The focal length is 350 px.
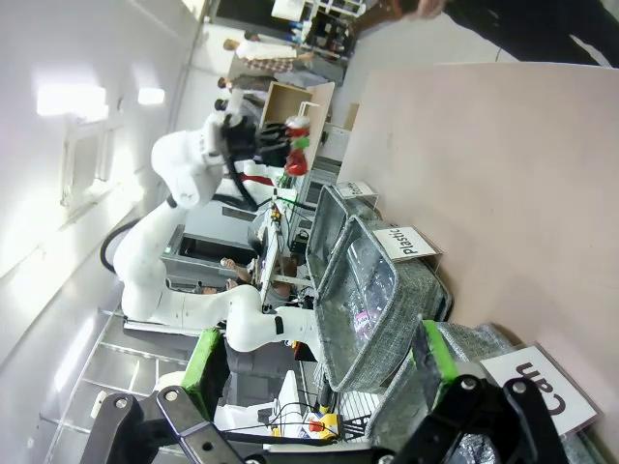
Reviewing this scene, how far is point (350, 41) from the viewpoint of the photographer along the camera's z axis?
15.333 ft

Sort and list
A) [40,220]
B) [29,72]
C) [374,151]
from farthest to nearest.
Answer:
[40,220]
[29,72]
[374,151]

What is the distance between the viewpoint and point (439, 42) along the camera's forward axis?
7.125ft

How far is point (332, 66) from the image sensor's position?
481.9 centimetres

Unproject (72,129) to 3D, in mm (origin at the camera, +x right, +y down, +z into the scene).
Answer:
(-1971, -917, 2341)

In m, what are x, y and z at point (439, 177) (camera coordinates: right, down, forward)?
(0.214, -0.103, 0.550)

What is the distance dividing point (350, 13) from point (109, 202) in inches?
162.32

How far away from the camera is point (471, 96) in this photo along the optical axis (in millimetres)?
484

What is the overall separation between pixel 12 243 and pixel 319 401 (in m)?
2.196

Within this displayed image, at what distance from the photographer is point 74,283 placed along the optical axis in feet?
9.258

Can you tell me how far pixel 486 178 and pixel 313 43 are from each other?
5122 mm

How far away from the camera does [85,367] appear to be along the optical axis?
2.857 m

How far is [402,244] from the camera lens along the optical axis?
539 mm

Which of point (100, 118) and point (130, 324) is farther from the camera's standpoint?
point (130, 324)

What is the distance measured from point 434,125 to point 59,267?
3023 millimetres

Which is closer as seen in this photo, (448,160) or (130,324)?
(448,160)

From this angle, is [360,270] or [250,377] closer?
[360,270]

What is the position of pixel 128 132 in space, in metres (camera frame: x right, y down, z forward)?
(-2.115, -1.242, 3.585)

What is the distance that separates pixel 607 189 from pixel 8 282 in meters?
2.763

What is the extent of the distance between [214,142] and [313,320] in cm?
67.1

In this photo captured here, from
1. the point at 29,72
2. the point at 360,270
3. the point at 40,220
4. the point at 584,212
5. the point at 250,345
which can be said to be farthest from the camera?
the point at 40,220

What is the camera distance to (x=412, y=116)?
67.7 centimetres

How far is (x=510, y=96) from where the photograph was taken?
0.393 m
